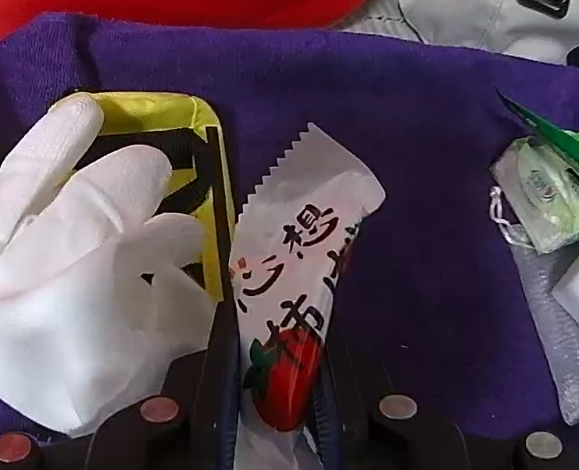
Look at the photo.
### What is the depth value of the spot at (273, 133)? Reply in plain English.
Roughly 8.4 inches.

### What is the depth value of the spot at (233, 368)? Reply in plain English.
Roughly 3.7 inches.

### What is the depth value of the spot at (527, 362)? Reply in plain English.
Roughly 7.7 inches.

